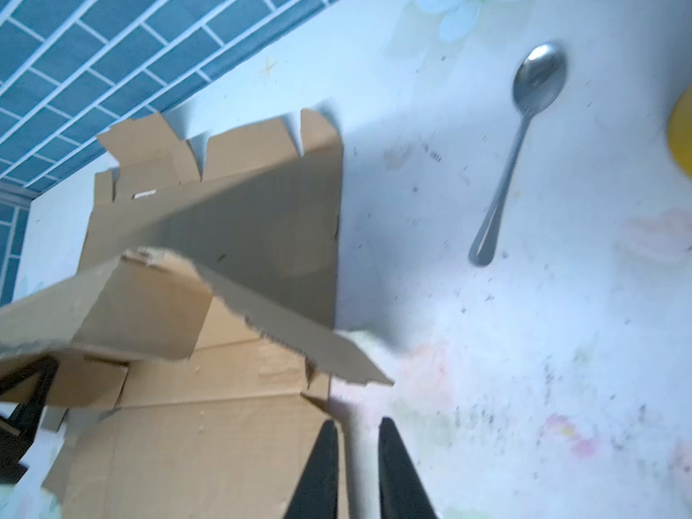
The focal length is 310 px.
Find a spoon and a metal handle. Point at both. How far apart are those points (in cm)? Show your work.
Spoon: at (538, 82), depth ≈ 23.9 cm
Metal handle: at (484, 246), depth ≈ 24.0 cm
Offset in the image plane ≈ 12.6 cm
Depth offset = 24.0 − 23.9 = 0.1 cm
Total distance = √(offset in the image plane² + depth offset²) = √(12.6² + 0.1²) = 12.6 cm
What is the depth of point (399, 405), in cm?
24.3
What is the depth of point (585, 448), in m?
0.190
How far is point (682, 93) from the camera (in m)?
0.205
